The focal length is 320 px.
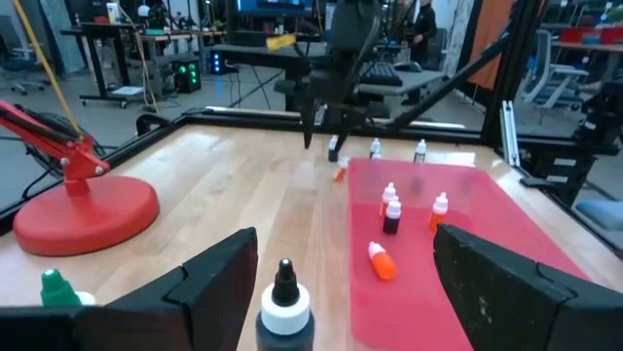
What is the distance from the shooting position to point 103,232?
355 mm

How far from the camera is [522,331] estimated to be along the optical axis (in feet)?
0.218

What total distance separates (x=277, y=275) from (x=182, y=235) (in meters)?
0.259

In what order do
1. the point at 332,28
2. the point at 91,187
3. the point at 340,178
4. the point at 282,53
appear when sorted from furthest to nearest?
the point at 282,53 > the point at 340,178 > the point at 91,187 > the point at 332,28

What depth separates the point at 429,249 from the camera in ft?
1.271

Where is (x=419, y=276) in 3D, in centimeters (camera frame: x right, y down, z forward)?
(11.5, 10.6, 34.3)

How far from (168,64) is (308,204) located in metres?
4.305

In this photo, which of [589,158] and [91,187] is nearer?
[91,187]

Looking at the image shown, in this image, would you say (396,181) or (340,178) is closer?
(396,181)

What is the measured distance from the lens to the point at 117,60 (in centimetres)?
372.2

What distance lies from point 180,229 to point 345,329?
24.1 cm

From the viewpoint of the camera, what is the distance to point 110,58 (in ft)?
12.407

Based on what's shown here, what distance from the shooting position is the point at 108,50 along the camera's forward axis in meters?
3.736

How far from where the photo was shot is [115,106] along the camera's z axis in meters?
3.765

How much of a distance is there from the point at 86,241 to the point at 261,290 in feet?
0.675

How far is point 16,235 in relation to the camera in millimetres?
349

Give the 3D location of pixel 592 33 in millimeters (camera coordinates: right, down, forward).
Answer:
(2963, -1549, 3332)
